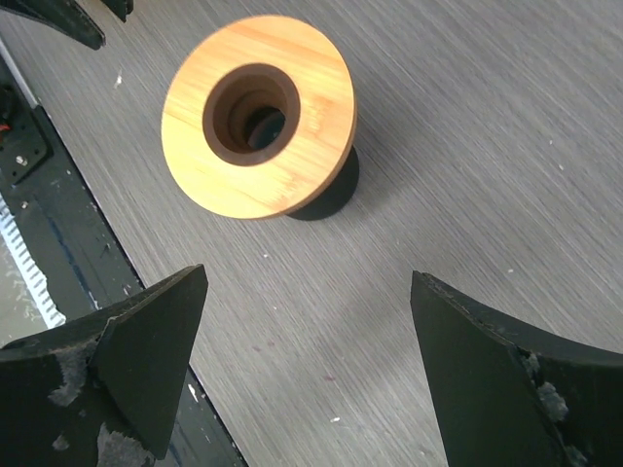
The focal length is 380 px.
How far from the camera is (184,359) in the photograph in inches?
5.06

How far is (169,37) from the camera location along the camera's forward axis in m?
0.41

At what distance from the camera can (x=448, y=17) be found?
33.4 cm

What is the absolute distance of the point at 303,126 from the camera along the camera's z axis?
0.684 feet

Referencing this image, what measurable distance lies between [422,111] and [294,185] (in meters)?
0.18

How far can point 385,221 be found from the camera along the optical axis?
33.4 cm

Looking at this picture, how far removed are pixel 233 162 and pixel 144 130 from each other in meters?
0.25

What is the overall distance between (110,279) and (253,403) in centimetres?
20.3

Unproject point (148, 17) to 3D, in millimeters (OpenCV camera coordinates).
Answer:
(-185, -243, 424)

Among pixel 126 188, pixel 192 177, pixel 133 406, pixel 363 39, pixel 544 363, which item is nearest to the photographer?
pixel 544 363

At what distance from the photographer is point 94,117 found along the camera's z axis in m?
0.43

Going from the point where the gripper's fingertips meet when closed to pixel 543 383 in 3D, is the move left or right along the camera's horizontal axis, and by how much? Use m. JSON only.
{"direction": "right", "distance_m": 0.043}

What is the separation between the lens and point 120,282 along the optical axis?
404mm

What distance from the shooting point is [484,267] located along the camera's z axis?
12.19 inches

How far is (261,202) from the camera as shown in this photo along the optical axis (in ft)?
0.69

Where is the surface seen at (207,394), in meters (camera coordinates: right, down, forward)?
(-0.102, 0.156, 0.366)

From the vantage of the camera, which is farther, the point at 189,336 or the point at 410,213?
the point at 410,213

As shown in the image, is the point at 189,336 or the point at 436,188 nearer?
the point at 189,336

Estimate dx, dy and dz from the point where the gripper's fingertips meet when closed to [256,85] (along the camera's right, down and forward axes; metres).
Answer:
(-0.031, -0.106, 0.076)

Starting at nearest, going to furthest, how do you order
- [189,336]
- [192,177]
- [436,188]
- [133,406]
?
[133,406] < [189,336] < [192,177] < [436,188]

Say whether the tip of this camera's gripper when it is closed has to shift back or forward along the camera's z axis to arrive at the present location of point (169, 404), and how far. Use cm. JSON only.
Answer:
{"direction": "back", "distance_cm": 3.3}

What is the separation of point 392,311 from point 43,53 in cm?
51.2

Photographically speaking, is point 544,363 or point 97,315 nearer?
point 544,363

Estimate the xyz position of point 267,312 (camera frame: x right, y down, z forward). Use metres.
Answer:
(-0.043, 0.075, 0.357)

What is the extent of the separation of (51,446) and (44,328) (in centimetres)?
44.5

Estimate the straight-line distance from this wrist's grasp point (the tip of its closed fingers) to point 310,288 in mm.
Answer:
201
